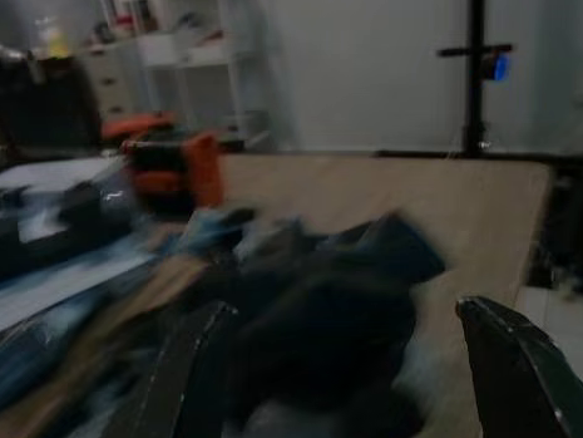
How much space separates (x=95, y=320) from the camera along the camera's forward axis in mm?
296

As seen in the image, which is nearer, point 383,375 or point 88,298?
point 383,375

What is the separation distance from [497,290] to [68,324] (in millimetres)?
270

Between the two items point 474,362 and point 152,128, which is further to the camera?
point 152,128

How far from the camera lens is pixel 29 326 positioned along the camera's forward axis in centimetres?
27.9

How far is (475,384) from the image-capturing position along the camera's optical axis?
0.321ft

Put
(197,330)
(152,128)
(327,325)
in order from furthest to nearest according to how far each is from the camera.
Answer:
(152,128), (327,325), (197,330)

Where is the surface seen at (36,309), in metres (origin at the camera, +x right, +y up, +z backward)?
(-0.143, -0.051, -0.291)

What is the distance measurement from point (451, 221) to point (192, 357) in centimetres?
40.2

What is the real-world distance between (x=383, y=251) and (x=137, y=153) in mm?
393

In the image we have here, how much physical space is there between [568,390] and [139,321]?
0.25 m

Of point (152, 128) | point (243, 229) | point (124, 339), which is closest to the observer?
point (124, 339)

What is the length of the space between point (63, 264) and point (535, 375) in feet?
1.09

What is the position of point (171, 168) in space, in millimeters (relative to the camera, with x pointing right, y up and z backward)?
(-125, 52, -544)

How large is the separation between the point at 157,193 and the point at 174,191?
2.3 cm

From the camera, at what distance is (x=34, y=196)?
539 millimetres

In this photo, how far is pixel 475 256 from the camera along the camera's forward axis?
1.276 ft

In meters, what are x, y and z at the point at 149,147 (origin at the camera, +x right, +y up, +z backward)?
(-0.146, 0.074, -0.543)

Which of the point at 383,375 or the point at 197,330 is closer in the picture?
the point at 197,330

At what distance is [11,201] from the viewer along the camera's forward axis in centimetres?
54.5

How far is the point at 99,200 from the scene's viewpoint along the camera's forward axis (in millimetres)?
352

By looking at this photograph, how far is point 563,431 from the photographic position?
0.07 m

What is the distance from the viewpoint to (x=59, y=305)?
0.29m
